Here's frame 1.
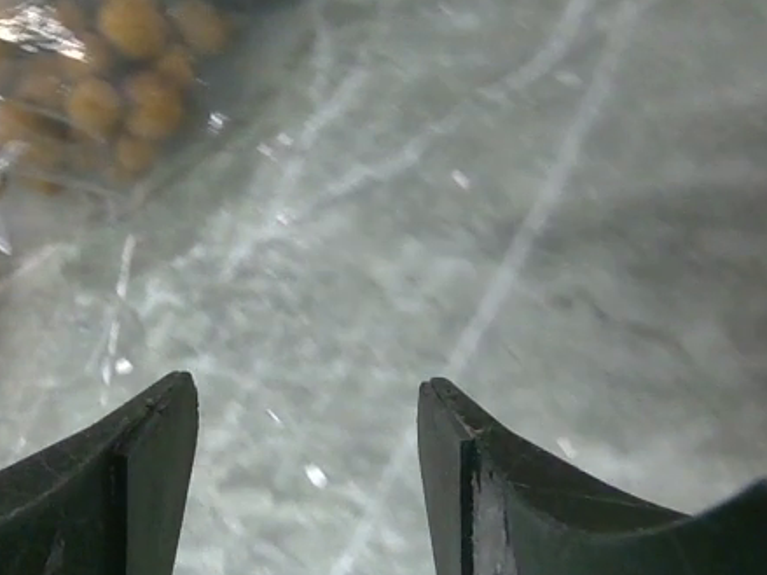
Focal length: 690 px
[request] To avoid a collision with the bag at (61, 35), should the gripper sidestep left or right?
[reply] right
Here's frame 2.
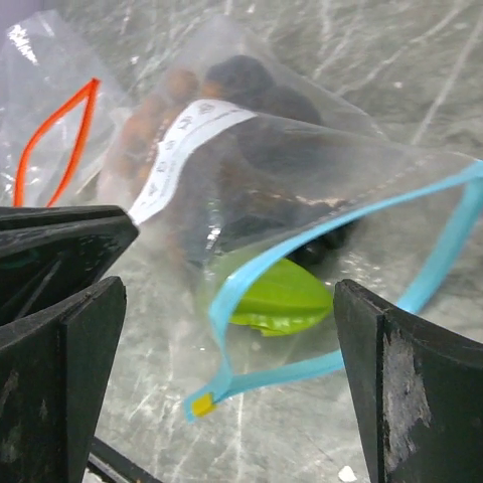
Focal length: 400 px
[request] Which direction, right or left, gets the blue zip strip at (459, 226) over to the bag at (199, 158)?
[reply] left
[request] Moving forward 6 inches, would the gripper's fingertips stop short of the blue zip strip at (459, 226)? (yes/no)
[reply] no
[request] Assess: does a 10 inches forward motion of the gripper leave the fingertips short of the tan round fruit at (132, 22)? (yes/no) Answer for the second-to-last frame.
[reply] no
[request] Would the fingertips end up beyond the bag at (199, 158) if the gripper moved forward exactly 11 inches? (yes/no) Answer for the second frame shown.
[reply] yes
